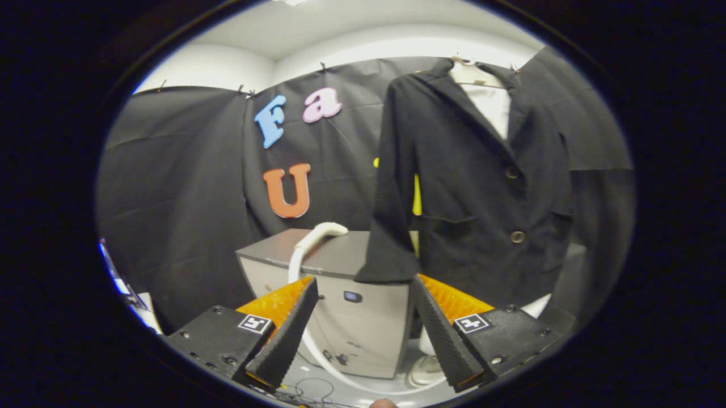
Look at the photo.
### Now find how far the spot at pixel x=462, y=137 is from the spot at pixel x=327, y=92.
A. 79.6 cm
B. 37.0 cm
A. 79.6 cm

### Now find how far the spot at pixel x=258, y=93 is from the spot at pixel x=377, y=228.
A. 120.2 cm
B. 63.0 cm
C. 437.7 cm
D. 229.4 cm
A. 120.2 cm

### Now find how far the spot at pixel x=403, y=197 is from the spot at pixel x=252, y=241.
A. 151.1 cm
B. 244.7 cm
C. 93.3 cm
C. 93.3 cm

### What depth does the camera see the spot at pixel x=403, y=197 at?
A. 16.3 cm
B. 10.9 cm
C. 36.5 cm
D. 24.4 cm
C. 36.5 cm

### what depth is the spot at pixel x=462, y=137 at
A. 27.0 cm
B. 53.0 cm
A. 27.0 cm

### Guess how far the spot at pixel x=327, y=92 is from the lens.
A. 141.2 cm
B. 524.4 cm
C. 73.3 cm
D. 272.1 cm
C. 73.3 cm

